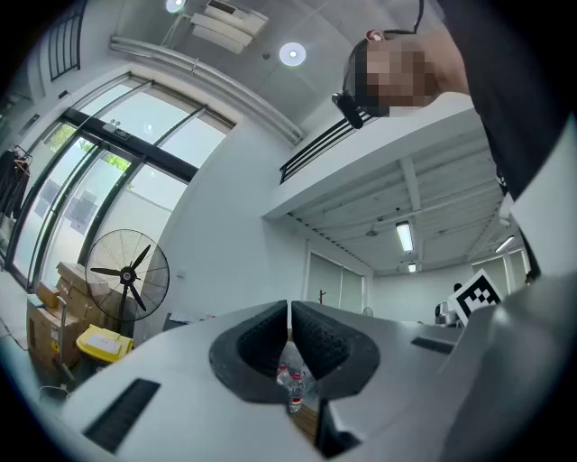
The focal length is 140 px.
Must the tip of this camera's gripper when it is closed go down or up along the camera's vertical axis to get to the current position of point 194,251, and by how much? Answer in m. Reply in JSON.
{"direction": "down", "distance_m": 0.190}

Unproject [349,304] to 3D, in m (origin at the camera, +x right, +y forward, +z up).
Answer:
(1.838, 3.580, -2.200)

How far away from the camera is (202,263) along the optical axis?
147.6cm

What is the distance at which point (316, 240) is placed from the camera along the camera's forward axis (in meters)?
2.95

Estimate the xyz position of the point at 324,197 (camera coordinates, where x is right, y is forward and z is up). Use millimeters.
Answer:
(541, 1961, 509)

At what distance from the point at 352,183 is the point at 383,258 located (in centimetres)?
346.5

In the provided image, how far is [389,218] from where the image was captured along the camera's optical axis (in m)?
2.02

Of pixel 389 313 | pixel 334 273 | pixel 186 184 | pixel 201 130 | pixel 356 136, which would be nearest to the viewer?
pixel 356 136

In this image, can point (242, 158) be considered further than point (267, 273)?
Yes

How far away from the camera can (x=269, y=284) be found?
1998mm

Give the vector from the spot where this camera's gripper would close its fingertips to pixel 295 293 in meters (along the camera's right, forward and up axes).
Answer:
(0.122, 2.171, -1.058)

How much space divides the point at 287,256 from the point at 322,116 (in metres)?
3.43

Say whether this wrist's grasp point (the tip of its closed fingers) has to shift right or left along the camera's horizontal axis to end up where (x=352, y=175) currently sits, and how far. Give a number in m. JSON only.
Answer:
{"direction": "right", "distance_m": 0.645}

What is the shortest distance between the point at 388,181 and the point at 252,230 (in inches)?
79.74

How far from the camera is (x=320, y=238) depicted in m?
3.04

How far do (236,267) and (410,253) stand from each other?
446.2 centimetres

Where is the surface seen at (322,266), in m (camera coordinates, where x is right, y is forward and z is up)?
(0.811, 3.099, -0.840)

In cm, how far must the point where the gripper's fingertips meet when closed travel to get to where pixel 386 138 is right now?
144.1

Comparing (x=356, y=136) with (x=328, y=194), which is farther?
(x=328, y=194)

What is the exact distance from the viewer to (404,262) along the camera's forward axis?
3818 mm

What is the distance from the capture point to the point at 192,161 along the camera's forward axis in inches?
76.12

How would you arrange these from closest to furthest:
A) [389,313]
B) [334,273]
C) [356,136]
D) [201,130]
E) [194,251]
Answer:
1. [356,136]
2. [194,251]
3. [201,130]
4. [334,273]
5. [389,313]

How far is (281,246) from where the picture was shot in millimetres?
2348

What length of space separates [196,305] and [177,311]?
402mm

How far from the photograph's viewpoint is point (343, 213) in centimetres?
222.6

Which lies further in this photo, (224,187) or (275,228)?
(275,228)

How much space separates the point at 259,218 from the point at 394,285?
5596 mm
